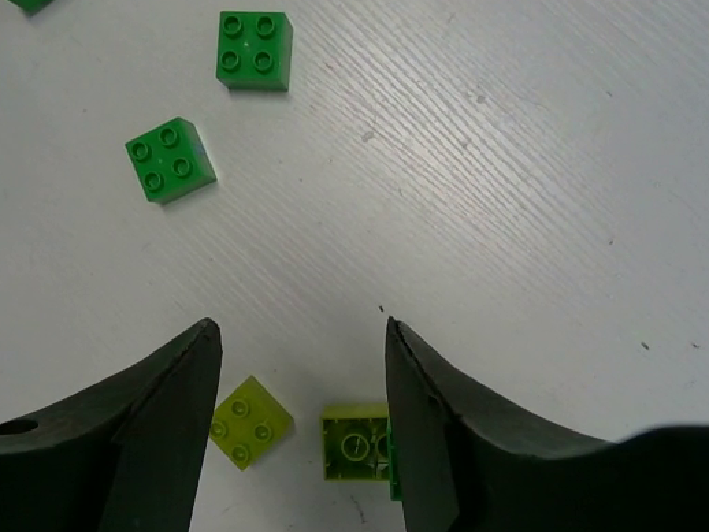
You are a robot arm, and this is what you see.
<question>Would the point at (70, 512) be farther from the viewpoint than the point at (683, 18)? Reply YES or NO.</question>
<answer>NO</answer>
<question>Depth of the point at (30, 271) from the viewer? Report lengths in centimetres.</question>
<answer>28.6 cm</answer>
<question>Which is closest to the camera between the point at (175, 508) and the point at (379, 435)?</question>
<answer>The point at (175, 508)</answer>
